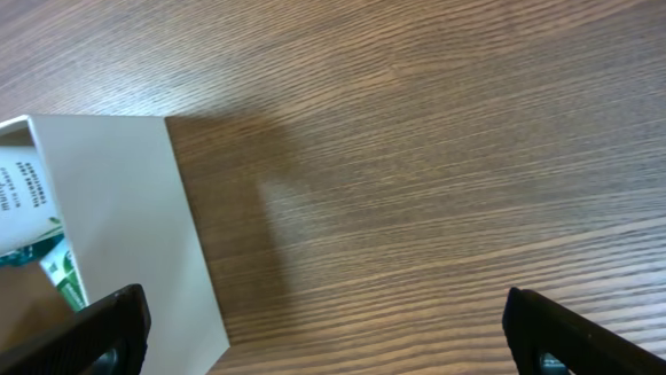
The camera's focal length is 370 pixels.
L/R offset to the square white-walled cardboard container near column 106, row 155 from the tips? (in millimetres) left by 137 mm
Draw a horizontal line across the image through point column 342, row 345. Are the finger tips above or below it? above
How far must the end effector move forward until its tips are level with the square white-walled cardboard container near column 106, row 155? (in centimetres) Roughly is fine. 13 cm
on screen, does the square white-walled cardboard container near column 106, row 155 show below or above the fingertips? above
